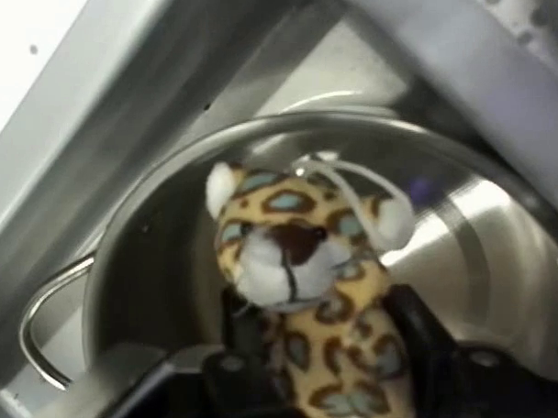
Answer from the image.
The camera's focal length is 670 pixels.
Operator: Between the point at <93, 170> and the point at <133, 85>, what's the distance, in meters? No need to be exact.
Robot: 0.03 m.
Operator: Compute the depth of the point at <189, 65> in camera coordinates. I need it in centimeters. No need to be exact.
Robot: 16 cm.
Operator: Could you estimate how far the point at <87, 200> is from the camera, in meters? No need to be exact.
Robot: 0.19 m.
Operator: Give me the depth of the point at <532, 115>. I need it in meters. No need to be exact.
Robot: 0.12 m.
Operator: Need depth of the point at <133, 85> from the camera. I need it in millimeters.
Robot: 150 mm.
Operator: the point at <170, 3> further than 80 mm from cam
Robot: Yes.
